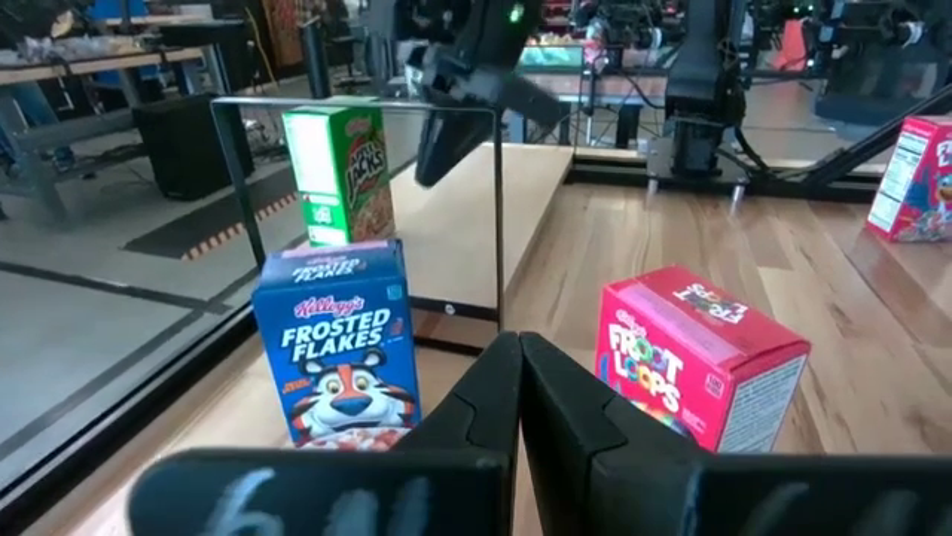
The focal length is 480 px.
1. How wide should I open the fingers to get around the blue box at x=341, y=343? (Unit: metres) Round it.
0.07 metres
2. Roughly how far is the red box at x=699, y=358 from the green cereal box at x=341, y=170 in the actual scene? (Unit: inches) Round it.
12 inches
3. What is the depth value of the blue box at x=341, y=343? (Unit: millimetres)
240 millimetres
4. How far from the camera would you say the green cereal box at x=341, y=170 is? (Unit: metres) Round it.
0.37 metres
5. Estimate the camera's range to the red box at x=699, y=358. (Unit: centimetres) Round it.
18 centimetres
